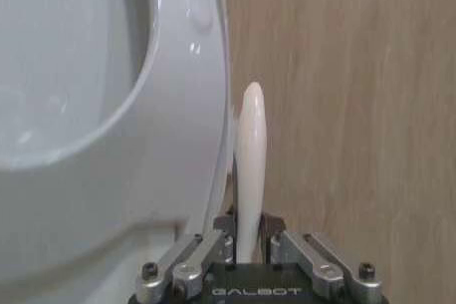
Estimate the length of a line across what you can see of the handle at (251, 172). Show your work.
True size ≈ 1.8 cm
Edge pixels: (237, 172), (265, 172)
Apparent size = 265 - 237 = 28 px
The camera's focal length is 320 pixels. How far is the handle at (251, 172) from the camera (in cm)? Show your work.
Distance from the camera = focal length * true size / apparent size = 320 * 1.8 / 28 = 20.6 cm
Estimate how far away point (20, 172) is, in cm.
20.3
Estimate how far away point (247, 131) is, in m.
0.21
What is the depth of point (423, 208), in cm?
43.8
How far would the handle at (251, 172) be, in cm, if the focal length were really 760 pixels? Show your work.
Distance from the camera = focal length * true size / apparent size = 760 * 1.8 / 28 = 48.9 cm
